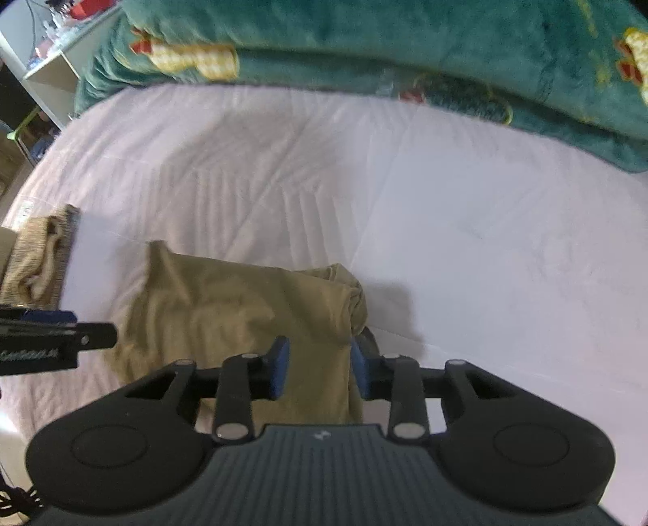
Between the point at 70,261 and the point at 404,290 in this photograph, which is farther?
the point at 70,261

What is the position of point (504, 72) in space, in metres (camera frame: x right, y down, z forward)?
(0.251, -0.274, 0.287)

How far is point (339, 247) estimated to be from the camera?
12.92 inches

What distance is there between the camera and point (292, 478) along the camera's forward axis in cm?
4.3

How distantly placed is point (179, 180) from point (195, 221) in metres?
0.087

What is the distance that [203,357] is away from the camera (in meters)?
0.240

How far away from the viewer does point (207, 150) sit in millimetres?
405

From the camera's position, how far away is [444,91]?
0.376m

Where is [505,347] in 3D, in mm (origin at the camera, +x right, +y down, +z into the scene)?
(196, 79, 271)

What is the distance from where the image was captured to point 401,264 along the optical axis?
316 millimetres

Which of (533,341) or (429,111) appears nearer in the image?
(533,341)

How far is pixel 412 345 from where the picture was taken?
0.928 ft

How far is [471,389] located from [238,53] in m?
0.518

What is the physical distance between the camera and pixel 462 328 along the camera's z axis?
28.4cm

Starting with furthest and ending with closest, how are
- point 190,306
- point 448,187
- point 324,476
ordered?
point 448,187 → point 190,306 → point 324,476

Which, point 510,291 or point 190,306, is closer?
point 190,306

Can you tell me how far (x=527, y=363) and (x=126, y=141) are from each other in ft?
2.328

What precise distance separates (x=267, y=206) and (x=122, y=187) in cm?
27.1

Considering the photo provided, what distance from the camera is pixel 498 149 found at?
0.365m

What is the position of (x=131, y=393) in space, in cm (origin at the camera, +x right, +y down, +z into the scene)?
(-5.2, 3.3, 6.7)

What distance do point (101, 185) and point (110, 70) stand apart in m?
0.332

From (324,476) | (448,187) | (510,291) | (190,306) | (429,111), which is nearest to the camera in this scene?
(324,476)

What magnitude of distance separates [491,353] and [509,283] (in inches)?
3.32
